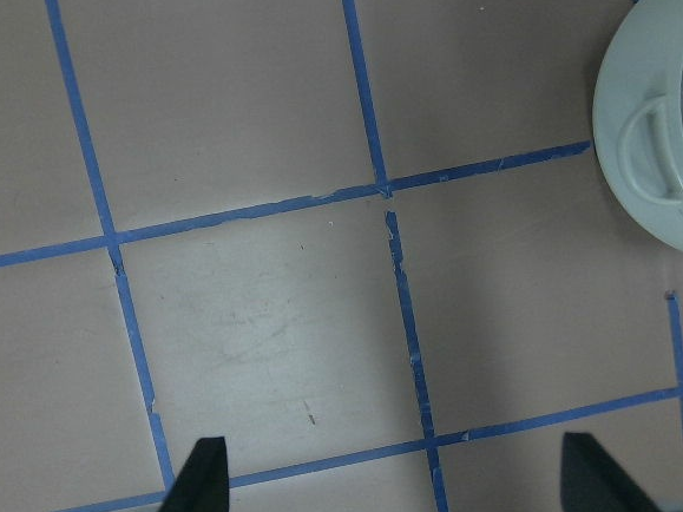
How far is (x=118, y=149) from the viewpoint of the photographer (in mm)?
461

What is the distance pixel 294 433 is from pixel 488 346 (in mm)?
192

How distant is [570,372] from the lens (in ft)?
1.62

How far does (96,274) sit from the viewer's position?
0.47 m

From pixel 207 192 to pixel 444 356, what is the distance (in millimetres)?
253

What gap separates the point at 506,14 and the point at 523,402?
0.34 metres

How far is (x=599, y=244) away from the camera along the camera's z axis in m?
0.48

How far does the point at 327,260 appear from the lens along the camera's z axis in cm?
47.6

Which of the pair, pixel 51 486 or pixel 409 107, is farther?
pixel 51 486

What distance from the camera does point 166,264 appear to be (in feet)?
1.55

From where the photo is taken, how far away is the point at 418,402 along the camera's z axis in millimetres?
494

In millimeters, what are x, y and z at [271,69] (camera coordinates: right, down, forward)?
(-58, -156, 456)

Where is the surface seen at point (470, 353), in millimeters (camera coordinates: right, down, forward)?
(115, 87, 490)

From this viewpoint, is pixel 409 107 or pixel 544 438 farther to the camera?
pixel 544 438

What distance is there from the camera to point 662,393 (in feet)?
1.64

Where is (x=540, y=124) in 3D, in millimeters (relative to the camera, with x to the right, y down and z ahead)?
(171, -113, 467)

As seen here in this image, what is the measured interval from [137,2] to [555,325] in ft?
1.48

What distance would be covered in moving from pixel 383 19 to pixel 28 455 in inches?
19.34

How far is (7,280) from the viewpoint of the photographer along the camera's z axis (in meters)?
0.47

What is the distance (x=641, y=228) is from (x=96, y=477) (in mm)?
535
